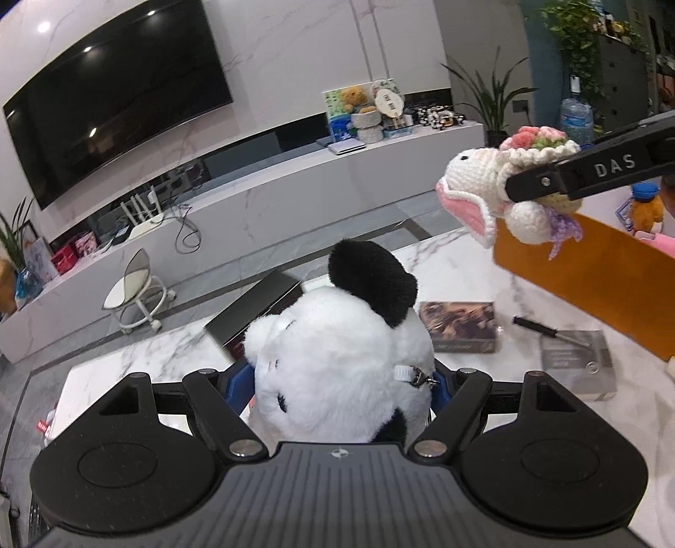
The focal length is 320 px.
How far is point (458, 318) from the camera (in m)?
0.318
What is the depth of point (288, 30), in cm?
113.8
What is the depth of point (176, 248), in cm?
132.9
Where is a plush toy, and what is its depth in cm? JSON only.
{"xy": [343, 364], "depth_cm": 8.6}
